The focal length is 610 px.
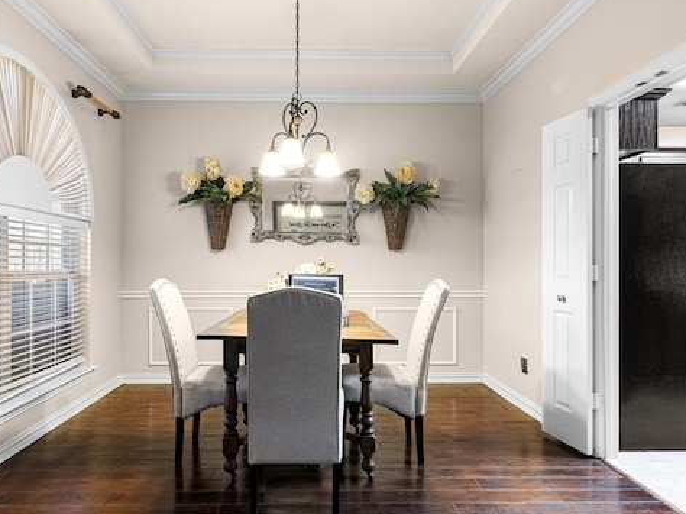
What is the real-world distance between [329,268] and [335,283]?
95 cm

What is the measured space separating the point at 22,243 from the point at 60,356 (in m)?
0.95

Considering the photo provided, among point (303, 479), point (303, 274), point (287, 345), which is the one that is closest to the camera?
point (287, 345)

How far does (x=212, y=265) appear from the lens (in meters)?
5.32

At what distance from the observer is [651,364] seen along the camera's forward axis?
3.52 meters

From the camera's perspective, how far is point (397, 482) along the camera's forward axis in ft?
9.82

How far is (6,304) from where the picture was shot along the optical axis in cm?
332

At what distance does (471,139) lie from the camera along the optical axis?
551 cm

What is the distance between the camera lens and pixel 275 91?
5299 millimetres

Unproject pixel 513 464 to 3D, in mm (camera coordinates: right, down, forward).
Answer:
(912, 1115, 3308)

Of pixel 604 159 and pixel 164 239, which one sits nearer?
pixel 604 159

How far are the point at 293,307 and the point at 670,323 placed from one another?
7.70 ft

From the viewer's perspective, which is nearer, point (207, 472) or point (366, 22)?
point (207, 472)

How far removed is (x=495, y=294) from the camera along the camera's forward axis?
519 centimetres

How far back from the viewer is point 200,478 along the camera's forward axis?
3.02 meters

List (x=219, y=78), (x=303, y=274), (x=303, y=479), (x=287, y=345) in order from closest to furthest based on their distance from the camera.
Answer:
(x=287, y=345) < (x=303, y=479) < (x=303, y=274) < (x=219, y=78)

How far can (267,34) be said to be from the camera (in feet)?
14.5

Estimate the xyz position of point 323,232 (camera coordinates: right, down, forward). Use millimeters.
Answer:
(-178, -218, 5381)

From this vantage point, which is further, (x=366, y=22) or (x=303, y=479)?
(x=366, y=22)

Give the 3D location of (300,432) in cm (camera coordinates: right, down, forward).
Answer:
(-18, 73, 253)

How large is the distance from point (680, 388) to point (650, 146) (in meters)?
1.39

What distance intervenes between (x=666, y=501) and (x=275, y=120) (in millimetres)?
4013

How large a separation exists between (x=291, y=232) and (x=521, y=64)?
2292 mm
